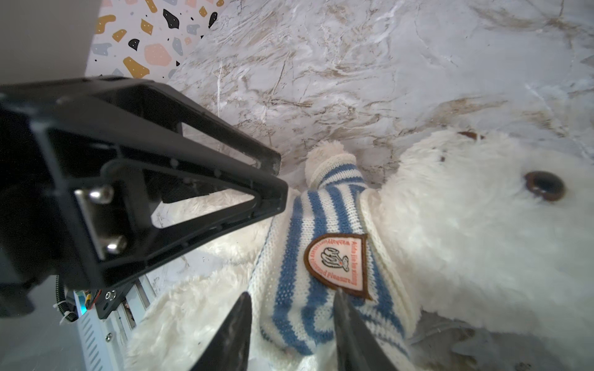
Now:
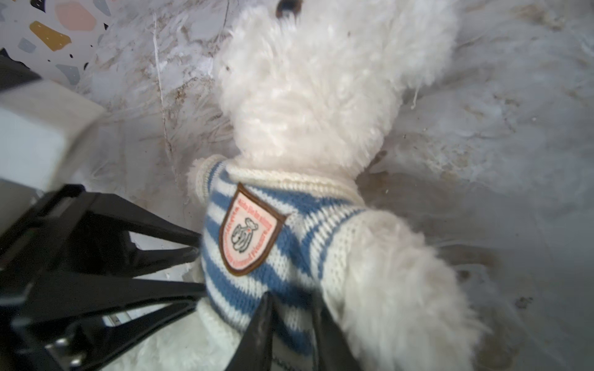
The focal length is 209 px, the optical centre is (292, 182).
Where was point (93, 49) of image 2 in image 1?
[164, 80]
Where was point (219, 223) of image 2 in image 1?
moved
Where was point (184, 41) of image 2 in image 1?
[243, 88]
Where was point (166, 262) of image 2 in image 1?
moved
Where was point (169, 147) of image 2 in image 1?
hidden
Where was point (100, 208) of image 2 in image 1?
moved
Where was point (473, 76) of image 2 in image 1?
hidden
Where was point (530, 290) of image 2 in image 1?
[528, 357]
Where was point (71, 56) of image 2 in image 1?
hidden
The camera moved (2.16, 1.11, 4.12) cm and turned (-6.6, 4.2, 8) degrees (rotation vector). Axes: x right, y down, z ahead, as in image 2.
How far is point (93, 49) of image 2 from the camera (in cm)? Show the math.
Match in image 1: (164, 80)
Lens distortion: small, but non-square pixels can throw off triangulation
Estimated depth ≈ 48.5 cm
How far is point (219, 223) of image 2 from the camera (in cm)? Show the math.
Match in image 1: it moved, so can't triangulate
Estimated depth ≈ 11.2 cm
